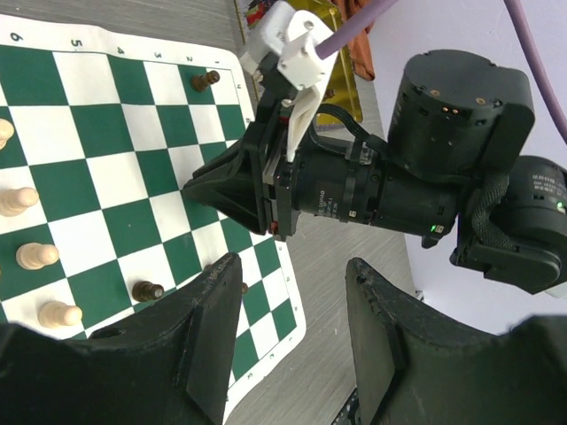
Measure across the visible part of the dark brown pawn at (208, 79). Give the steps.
Real span ≈ 2.9 cm
Opposite edges: (191, 86), (219, 76)
Apparent span = sqrt((219 - 191)^2 + (86 - 76)^2) = 30 px
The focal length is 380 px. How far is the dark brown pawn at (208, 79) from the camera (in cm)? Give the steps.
Depth = focal length * real span / apparent span = 380 * 2.9 / 30 = 36.7 cm
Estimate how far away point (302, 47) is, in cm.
18.3
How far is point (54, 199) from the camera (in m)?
0.25
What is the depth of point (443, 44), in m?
0.70
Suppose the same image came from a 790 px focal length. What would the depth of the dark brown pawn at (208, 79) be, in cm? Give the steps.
Depth = focal length * real span / apparent span = 790 * 2.9 / 30 = 76.4 cm
